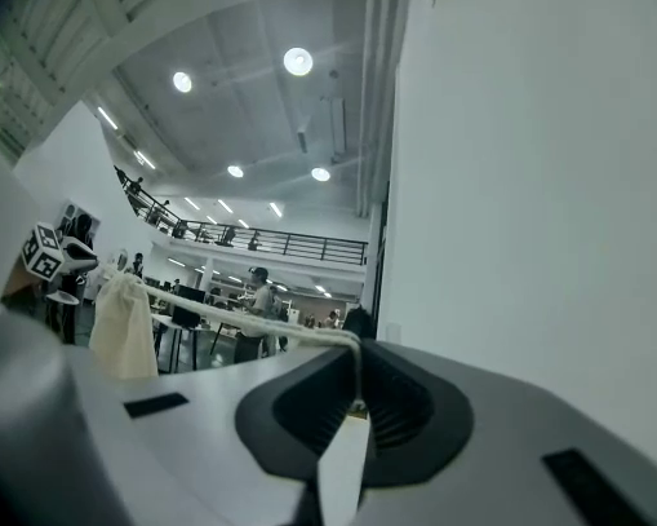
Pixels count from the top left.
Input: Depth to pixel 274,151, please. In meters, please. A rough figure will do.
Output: Approximately 5.61 m
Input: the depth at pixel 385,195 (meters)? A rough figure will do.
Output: Approximately 5.79 m
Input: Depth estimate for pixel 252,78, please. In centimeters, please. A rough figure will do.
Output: Approximately 350 cm
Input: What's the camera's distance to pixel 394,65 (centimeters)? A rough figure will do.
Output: Approximately 235 cm
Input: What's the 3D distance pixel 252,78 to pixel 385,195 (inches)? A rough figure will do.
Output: Approximately 199 in
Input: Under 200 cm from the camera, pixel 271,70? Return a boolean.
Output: False
